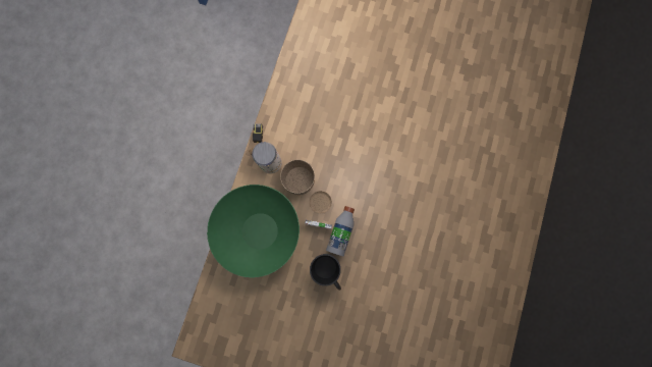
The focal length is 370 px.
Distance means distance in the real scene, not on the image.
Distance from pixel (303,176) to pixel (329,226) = 0.17 metres
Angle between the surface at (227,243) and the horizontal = 50°
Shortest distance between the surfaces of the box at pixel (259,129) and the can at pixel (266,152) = 0.03 metres
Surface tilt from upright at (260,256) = 46°
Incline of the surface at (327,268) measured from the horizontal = 0°
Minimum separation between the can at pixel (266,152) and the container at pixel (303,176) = 0.02 metres
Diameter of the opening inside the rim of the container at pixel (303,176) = 0.09 metres
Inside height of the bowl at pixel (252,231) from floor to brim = 0.10 metres
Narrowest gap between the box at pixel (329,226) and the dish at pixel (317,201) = 0.03 metres
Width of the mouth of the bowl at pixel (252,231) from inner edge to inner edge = 0.24 metres
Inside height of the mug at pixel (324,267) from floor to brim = 0.09 metres
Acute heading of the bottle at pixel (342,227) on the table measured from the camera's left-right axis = 71°
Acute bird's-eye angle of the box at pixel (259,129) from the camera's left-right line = 89°
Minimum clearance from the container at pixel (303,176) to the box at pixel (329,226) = 0.07 metres
